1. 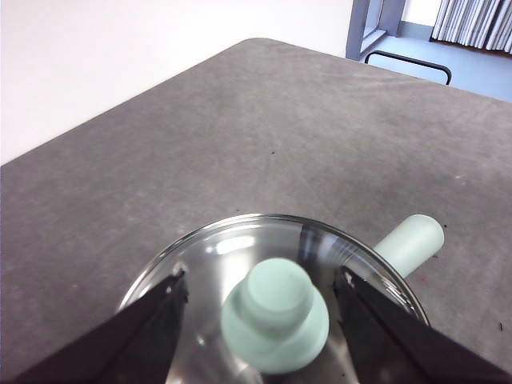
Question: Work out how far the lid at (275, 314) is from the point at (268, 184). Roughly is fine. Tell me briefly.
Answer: Roughly 0.33 m.

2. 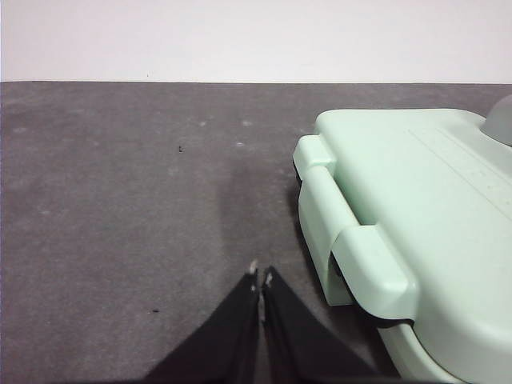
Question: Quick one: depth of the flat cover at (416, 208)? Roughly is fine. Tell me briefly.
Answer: Estimated at 0.21 m.

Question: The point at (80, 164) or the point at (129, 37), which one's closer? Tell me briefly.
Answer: Pretty sure it's the point at (80, 164).

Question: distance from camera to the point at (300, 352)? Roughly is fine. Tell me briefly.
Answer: It's 0.07 m away.

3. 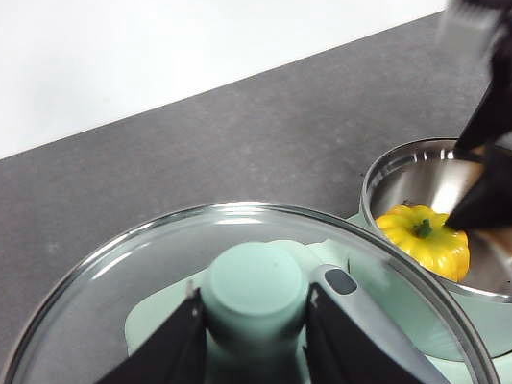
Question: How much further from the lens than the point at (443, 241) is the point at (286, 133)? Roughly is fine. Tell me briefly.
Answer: 0.28 m farther.

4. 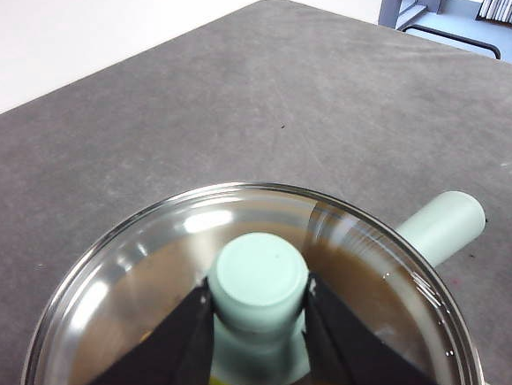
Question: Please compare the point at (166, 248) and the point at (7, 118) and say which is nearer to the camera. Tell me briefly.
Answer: The point at (166, 248), I think.

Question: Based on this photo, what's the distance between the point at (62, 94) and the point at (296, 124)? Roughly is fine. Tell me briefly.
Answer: ~0.31 m

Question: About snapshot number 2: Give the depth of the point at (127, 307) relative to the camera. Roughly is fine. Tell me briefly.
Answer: Somewhere near 0.25 m.

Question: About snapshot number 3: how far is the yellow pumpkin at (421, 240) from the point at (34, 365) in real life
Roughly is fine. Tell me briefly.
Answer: Around 0.27 m, point to point.

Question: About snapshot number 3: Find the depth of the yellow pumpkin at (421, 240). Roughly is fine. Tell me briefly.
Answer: Close to 0.33 m.

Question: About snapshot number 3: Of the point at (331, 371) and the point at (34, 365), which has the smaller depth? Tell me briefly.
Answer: The point at (331, 371), by the look of it.

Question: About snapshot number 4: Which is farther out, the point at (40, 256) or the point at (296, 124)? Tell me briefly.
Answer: The point at (296, 124) is further away.

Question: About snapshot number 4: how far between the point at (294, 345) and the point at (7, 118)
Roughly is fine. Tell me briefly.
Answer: My estimate is 0.51 m.

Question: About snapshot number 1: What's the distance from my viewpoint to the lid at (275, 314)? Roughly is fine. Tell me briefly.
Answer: 0.15 m from the camera.

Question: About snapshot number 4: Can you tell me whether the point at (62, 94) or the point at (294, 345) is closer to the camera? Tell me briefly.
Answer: The point at (294, 345) is closest.

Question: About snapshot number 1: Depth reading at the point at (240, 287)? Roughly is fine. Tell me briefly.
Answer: The depth is 0.17 m.

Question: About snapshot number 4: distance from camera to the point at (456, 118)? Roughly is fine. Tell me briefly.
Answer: Roughly 0.51 m.

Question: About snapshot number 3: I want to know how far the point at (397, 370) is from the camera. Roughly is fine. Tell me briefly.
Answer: It's roughly 0.08 m from the lens.

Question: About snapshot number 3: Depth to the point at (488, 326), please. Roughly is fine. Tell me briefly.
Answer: Close to 0.29 m.

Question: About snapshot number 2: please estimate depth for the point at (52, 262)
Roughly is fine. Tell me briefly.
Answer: 0.28 m or so.

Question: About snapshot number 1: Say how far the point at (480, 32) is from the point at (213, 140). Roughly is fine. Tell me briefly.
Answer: Approximately 2.98 m.

